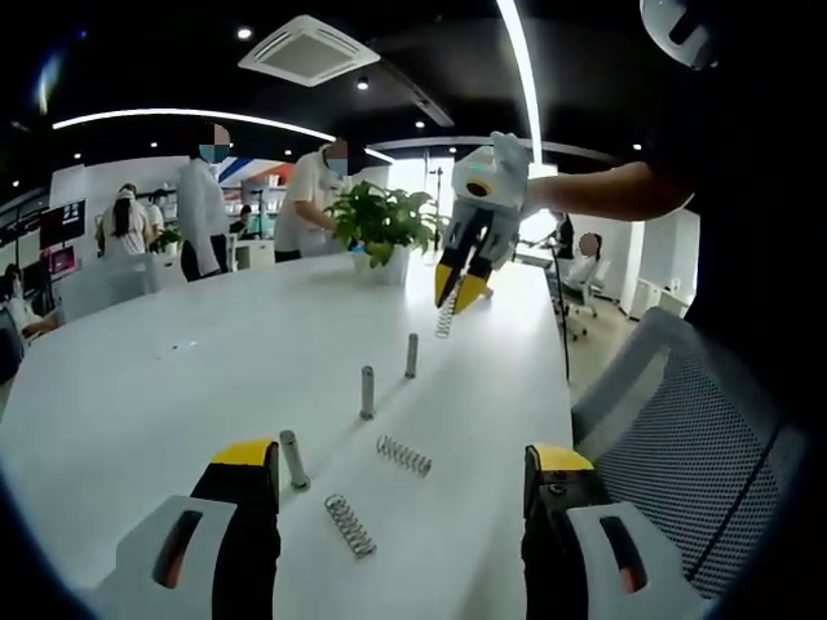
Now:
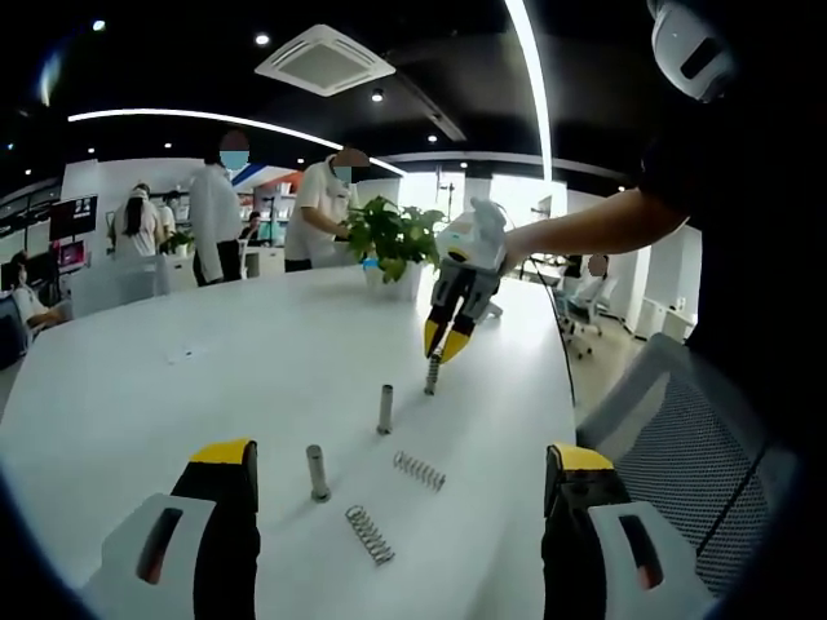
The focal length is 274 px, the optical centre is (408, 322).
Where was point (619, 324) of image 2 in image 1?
[614, 306]
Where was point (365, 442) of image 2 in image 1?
[347, 427]
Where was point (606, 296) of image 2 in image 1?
[600, 277]
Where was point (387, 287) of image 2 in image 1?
[374, 272]
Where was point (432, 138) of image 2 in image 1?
[419, 125]
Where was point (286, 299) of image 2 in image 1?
[276, 288]
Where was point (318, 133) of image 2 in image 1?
[305, 124]
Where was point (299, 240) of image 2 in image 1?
[288, 232]
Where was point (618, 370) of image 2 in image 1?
[613, 350]
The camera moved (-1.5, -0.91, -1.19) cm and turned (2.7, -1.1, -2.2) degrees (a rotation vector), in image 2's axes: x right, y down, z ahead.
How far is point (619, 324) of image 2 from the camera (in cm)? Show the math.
Match in image 1: (614, 306)
Lens distortion: too large to triangulate
Estimated depth ≈ 408.6 cm
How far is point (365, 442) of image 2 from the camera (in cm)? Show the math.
Match in image 1: (347, 427)
Lens distortion: too large to triangulate
Estimated depth ≈ 26.2 cm
